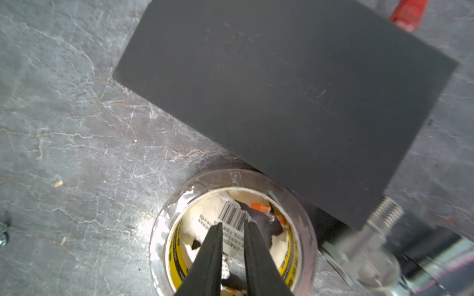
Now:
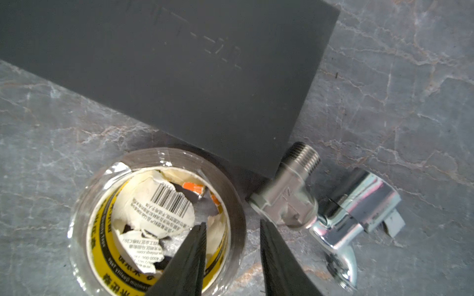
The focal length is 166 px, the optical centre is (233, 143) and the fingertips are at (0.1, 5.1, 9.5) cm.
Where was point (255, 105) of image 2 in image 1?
[349, 153]
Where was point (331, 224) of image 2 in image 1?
[412, 288]
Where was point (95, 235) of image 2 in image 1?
[171, 249]
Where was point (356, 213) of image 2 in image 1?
[446, 283]
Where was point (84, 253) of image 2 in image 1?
[163, 266]
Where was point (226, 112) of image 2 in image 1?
[317, 156]
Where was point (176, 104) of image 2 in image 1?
[269, 142]
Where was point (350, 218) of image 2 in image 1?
[436, 286]
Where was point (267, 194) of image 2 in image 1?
[344, 247]
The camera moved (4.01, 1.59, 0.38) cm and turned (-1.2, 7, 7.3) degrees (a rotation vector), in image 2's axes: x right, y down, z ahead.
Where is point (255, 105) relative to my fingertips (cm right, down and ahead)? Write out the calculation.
Match in image 1: (349, 153)
Lens distortion: small
Corrected for the turn = (349, 153) rotated by (1.2, -7, -7.3) degrees = (321, 136)
Parallax in x = 321 - 255 = 66 px
Pixels from centre = 321 - 233 = 88 px
Depth = (focal length * move right - pixels from centre * move ahead) / parallax = (166 * 4.01 - 88 * 0.38) / 66 = (665.66 - 33.44) / 66 = 632.22 / 66 = 9.6 cm
Right of the camera ~ 1.3 cm
Down from the camera ~ -2.0 cm
From the fingertips = (right, down, depth) - fingertips = (1.3, -2.0, 9.6) - (0.1, 5.1, 9.5) = (1.2, -7.1, 0.1) cm
Would closing now pinch that exact spot? no
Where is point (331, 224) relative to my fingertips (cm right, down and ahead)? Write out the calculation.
Match in image 1: (412, 288)
Lens distortion: small
Corrected for the turn = (412, 288) rotated by (1.2, -7, -7.3) degrees = (385, 247)
Parallax in x = 385 - 331 = 54 px
Pixels from centre = 385 - 233 = 152 px
Depth = (focal length * move right - pixels from centre * move ahead) / parallax = (166 * 4.01 - 152 * 0.38) / 54 = (665.66 - 57.76) / 54 = 607.9 / 54 = 11.3 cm
Right of the camera ~ 6.7 cm
Down from the camera ~ 5.2 cm
From the fingertips = (right, down, depth) - fingertips = (6.7, 5.2, 11.3) - (0.1, 5.1, 9.5) = (6.6, 0.1, 1.8) cm
Would closing now pinch that exact spot? no
